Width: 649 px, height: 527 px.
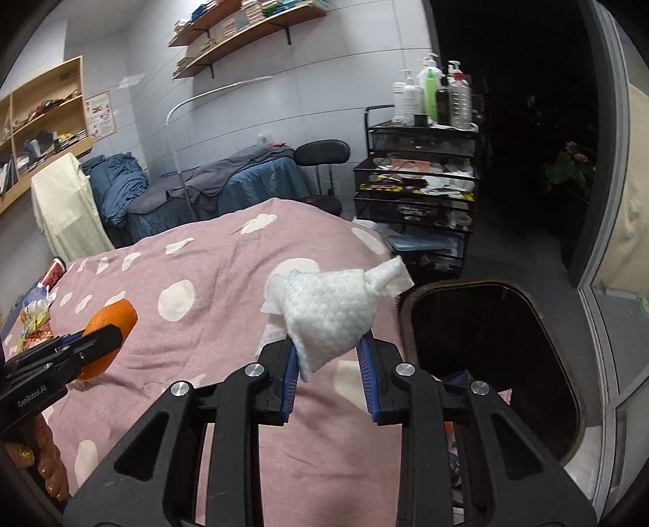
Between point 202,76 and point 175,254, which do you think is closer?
point 175,254

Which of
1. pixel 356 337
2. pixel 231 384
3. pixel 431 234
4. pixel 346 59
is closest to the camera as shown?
pixel 231 384

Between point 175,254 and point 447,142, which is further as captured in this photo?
point 447,142

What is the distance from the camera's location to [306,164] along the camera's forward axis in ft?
4.139

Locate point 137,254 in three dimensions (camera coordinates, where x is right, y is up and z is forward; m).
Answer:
(-0.488, 0.018, 0.498)

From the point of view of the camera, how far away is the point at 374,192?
64.5 cm

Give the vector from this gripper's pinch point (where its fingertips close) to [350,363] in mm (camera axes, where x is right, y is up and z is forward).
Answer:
(15, -41, 51)

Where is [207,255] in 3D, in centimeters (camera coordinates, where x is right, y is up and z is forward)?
(-20.1, 1.0, 37.9)

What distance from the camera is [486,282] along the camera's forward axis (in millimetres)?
326

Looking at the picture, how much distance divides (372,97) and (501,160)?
2772 millimetres

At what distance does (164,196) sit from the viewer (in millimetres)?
1136

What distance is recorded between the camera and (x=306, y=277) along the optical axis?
0.353ft

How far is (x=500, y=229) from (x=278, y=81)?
193.9 cm

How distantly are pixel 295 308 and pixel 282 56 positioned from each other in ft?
5.012

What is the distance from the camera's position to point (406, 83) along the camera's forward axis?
2.189 ft

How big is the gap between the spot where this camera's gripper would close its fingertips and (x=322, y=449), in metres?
0.087

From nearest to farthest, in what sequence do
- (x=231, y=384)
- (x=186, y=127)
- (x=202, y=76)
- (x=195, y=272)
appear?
(x=231, y=384)
(x=195, y=272)
(x=202, y=76)
(x=186, y=127)

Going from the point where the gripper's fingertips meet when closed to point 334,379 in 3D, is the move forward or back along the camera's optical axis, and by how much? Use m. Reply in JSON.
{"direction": "forward", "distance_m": 0.039}

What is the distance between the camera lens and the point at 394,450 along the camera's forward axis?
13.4 cm

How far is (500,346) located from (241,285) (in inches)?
16.72

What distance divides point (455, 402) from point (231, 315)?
0.957 feet

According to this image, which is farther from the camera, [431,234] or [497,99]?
[497,99]

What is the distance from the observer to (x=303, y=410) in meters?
0.154

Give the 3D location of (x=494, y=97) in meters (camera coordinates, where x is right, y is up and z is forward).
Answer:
(2.198, 2.193, 2.231)

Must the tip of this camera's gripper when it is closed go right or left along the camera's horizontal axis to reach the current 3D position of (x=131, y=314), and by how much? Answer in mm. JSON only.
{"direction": "left", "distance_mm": 153}

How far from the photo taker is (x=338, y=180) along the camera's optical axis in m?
1.333

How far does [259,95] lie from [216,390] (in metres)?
1.641
